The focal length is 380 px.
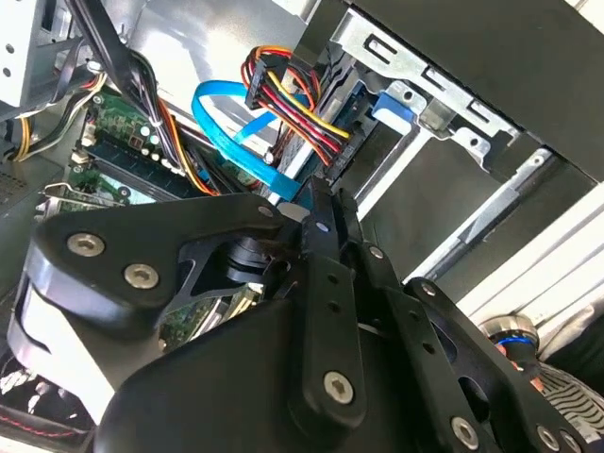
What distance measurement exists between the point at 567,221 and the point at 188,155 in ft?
1.156

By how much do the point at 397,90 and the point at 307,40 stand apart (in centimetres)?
4.2

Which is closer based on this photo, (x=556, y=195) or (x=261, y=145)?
(x=556, y=195)

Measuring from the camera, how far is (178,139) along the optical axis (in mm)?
263

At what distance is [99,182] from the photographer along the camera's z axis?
343 millimetres

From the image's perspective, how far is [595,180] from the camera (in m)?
0.148

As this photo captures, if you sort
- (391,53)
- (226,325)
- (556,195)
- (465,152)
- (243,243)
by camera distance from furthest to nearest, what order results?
(465,152) → (556,195) → (391,53) → (243,243) → (226,325)

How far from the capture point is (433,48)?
0.411 ft

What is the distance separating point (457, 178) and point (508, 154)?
6.8cm

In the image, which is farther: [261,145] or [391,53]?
[261,145]

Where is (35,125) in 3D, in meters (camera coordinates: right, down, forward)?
(-0.229, -0.085, 0.318)

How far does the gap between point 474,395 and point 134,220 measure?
9.8 centimetres

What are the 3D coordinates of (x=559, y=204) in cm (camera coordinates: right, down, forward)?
(10.8, -0.8, 15.4)

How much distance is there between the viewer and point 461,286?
0.181 metres

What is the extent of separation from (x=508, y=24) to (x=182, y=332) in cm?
42.3

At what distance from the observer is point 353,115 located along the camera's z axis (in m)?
0.164

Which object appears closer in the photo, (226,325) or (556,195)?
(226,325)

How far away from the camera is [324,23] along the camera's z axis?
0.419 feet

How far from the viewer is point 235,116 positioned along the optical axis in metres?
0.316

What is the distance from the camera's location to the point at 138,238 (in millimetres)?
82

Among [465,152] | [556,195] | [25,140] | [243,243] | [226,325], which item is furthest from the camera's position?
[25,140]

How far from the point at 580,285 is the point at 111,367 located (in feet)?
1.556

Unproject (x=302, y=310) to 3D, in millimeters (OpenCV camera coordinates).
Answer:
(0, 19, 82)
